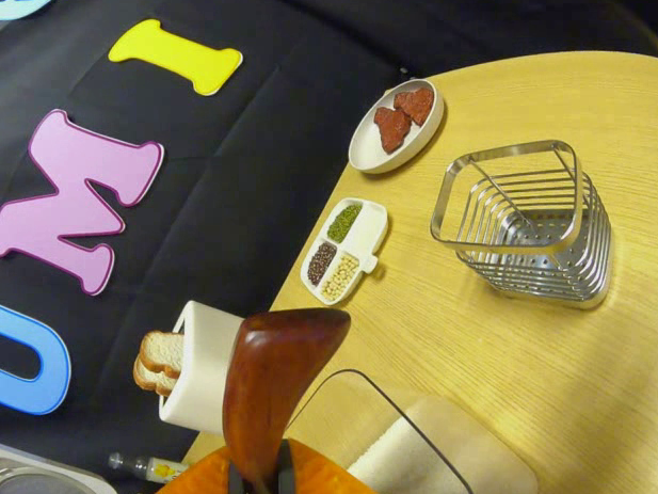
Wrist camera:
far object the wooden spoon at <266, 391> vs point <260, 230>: point <260, 230>
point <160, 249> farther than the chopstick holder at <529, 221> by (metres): 0.372
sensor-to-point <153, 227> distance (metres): 0.608
